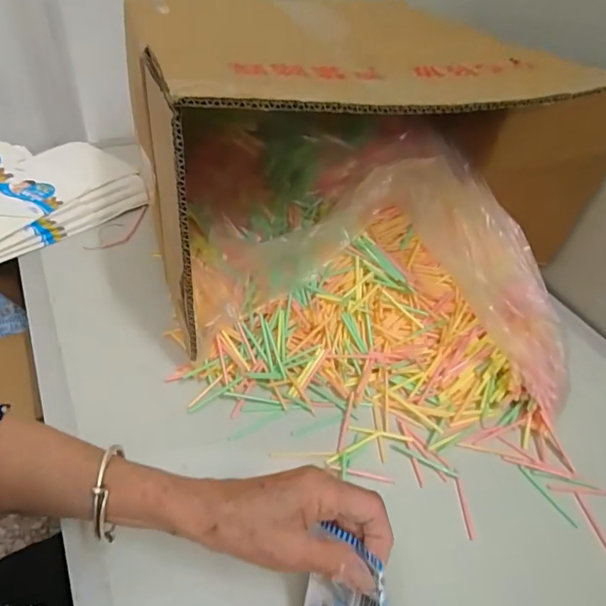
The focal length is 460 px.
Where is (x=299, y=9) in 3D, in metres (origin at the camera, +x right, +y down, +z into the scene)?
(-0.004, -0.335, 0.514)

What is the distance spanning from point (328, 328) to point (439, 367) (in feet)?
0.417

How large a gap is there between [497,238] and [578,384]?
0.735ft

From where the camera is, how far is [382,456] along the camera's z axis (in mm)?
444

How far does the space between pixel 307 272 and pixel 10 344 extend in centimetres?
43.2

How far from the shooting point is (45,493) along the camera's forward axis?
29.0cm

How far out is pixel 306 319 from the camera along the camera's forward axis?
503 millimetres

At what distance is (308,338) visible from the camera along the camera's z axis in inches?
19.79

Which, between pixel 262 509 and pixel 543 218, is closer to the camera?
pixel 262 509

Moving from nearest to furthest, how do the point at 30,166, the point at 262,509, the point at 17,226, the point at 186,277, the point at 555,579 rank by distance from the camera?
the point at 262,509
the point at 186,277
the point at 555,579
the point at 17,226
the point at 30,166

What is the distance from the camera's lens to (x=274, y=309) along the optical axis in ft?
1.630

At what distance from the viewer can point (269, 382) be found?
466 millimetres

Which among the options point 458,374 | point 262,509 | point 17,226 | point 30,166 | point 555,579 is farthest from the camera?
point 30,166

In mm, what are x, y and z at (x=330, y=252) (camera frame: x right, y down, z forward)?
(26, -50, 454)

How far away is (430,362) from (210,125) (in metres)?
0.378

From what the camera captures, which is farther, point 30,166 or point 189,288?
point 30,166

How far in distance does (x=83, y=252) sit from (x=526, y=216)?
0.577 m

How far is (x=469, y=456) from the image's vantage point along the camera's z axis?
45.9cm

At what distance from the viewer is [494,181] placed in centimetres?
58.8

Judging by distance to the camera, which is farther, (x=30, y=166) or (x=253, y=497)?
(x=30, y=166)

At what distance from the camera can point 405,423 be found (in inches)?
18.67

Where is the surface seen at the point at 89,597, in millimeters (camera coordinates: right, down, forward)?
(-157, 215, 332)

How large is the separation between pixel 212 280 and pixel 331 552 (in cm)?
29.4
